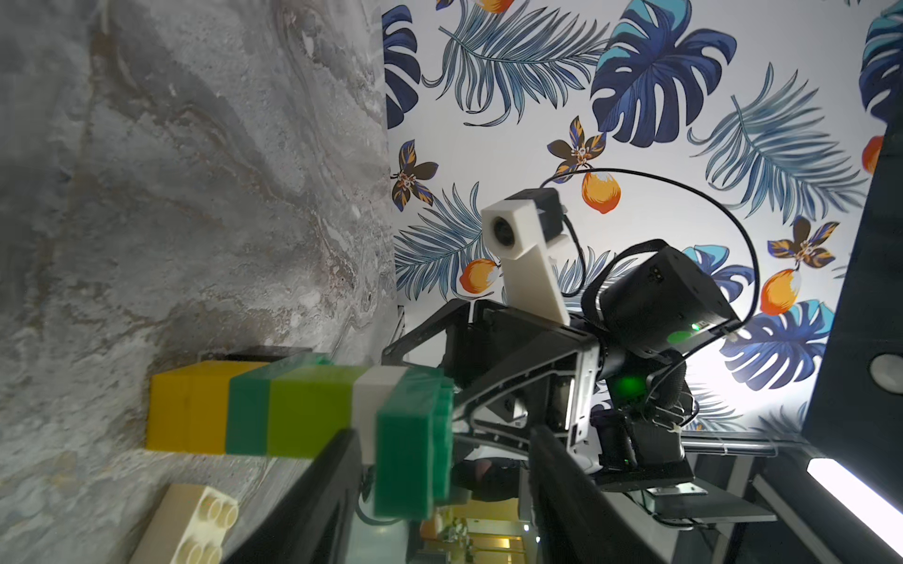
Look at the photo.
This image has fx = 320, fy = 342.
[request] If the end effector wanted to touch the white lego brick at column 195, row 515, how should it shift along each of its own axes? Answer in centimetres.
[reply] 11.7 centimeters to the left, then 7.6 centimeters down, then 2.1 centimeters forward
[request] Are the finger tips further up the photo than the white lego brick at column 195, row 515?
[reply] yes
